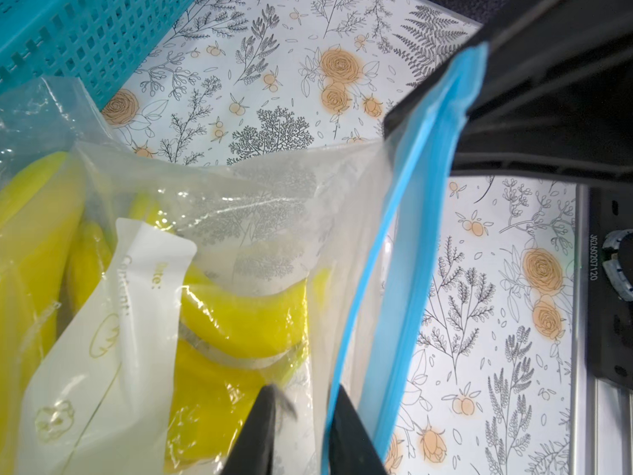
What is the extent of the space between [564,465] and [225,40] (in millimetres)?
445

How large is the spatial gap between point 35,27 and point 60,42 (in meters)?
0.037

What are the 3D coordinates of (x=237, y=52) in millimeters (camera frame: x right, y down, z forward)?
(-80, -175, 283)

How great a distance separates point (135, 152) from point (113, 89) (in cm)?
5.7

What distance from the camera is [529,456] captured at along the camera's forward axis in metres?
0.222

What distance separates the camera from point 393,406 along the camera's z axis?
91 mm

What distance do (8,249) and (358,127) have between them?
0.867 feet

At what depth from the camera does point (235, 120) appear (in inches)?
10.21

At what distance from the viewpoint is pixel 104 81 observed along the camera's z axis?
220 mm

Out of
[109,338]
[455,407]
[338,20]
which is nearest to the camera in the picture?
[109,338]

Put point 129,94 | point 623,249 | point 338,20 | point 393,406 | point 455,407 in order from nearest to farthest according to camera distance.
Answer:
1. point 393,406
2. point 455,407
3. point 129,94
4. point 623,249
5. point 338,20

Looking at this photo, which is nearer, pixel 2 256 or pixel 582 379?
pixel 2 256

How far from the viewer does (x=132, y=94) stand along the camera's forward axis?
0.247 meters

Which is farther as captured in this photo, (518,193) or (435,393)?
(518,193)

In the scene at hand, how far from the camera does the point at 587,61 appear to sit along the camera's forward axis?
66 mm

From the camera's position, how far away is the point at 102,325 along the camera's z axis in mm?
119

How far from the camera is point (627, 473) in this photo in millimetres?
234

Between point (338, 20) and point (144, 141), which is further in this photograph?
point (338, 20)

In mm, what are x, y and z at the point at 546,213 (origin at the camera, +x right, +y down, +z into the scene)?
(221, -22, 293)

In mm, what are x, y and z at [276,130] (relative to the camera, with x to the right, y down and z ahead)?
(-38, -93, 265)

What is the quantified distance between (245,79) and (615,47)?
271mm

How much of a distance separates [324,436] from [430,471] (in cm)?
17.3

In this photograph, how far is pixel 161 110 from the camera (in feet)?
0.815
